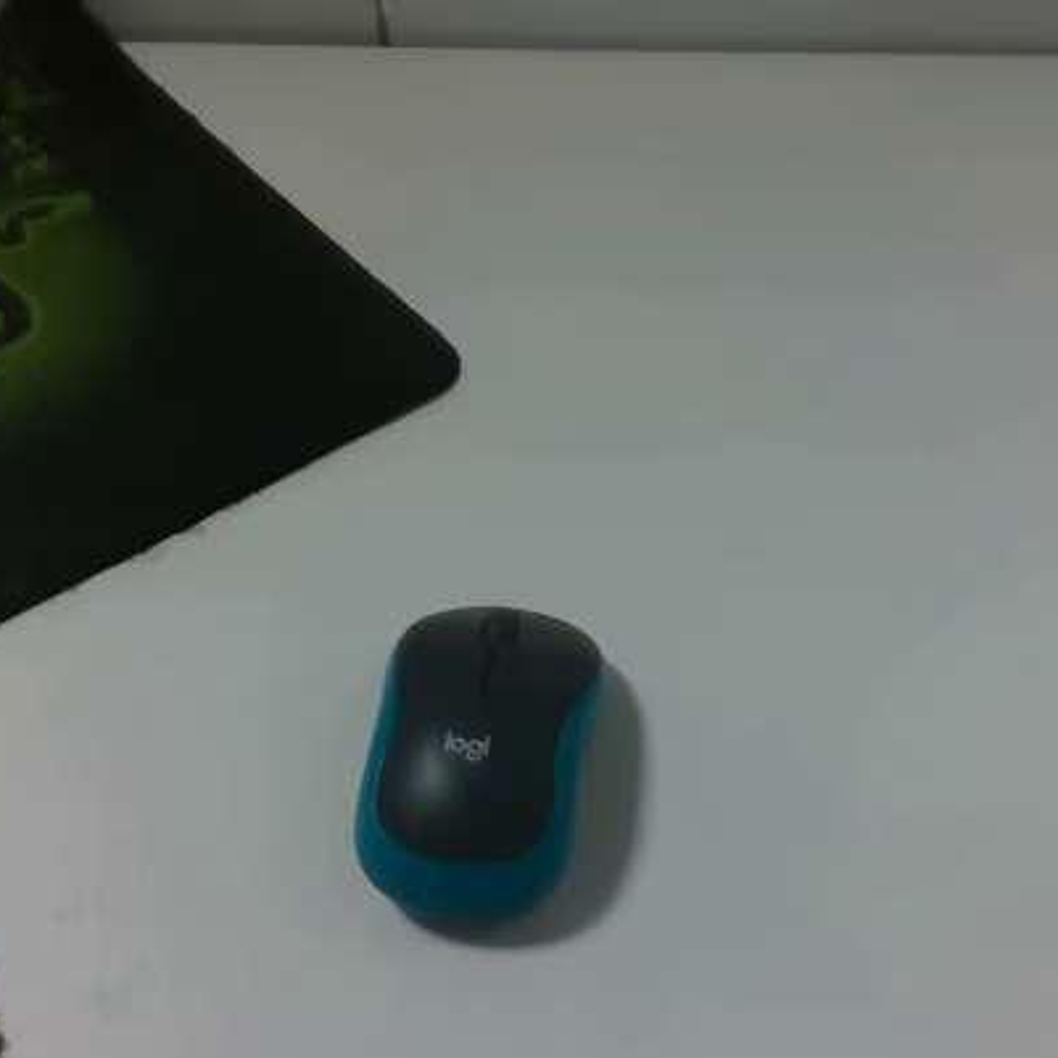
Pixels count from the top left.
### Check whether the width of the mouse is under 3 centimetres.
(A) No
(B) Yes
A

